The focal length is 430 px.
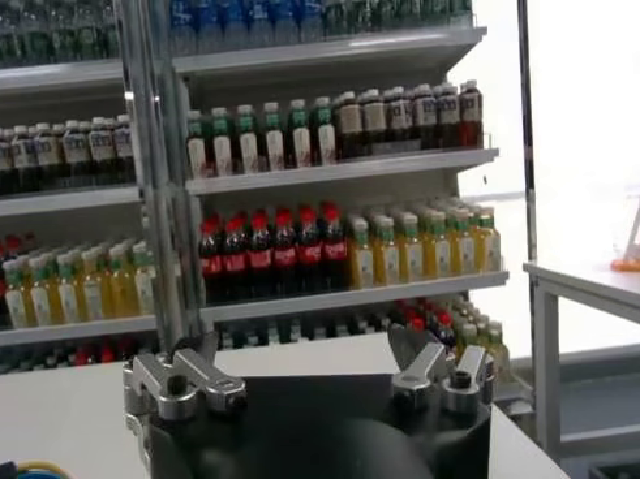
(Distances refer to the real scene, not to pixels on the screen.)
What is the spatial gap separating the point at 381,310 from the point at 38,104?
1.299 metres

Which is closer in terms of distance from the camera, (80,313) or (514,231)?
(80,313)

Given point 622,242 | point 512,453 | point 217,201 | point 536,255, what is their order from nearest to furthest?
point 512,453 → point 622,242 → point 536,255 → point 217,201

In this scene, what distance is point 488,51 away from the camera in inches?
63.91

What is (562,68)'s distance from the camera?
1.743 meters

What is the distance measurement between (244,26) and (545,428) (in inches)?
52.71

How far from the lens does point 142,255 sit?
118.9 cm

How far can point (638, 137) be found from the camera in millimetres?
1855

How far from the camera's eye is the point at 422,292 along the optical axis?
1240mm

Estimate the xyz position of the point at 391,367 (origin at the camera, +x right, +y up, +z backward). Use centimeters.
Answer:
(9.5, -17.3, -58.5)

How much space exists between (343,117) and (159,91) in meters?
0.499

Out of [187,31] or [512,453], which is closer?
[512,453]

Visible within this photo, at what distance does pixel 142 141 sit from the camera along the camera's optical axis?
3.405ft

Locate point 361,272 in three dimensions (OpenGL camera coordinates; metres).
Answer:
(0.116, -0.095, -1.236)

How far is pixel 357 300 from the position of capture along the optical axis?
4.004 feet

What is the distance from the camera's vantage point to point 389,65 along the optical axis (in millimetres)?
1429

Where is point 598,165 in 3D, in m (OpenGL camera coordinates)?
(1.131, 0.298, -1.820)

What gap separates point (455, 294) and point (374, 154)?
1.908 ft

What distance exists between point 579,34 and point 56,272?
6.729 ft

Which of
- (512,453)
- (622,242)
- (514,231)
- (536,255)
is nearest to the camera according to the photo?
(512,453)

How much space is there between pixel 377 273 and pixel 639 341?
4.768ft

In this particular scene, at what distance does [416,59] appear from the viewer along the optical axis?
1379 mm

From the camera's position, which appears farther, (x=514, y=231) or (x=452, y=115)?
(x=514, y=231)
